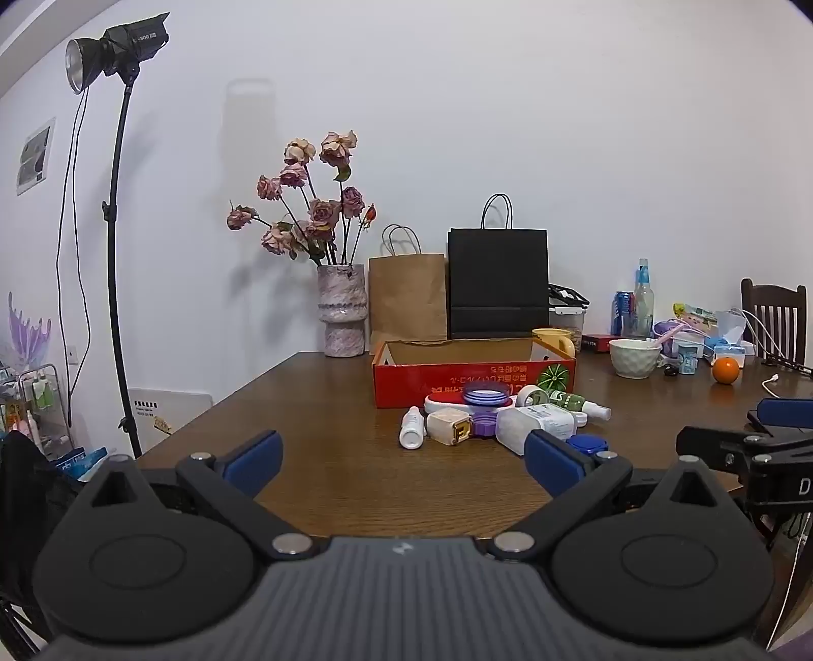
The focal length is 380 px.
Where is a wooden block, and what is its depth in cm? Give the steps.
Pixel: (450, 426)
Opposite edges: (426, 426), (471, 426)
Span in the image = 471 - 426 = 45 px
Physical span ≈ 5.8 cm
Distance = focal length * physical span / span in the image = 380 * 5.8 / 45 = 49.0 cm
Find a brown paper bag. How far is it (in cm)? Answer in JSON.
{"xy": [406, 300], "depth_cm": 100.2}
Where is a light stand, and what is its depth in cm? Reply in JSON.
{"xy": [112, 245], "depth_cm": 75.3}
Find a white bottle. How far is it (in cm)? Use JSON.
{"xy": [411, 430], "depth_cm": 44.6}
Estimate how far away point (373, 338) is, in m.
1.04
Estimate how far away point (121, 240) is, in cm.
109.9
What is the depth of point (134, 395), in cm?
118.6
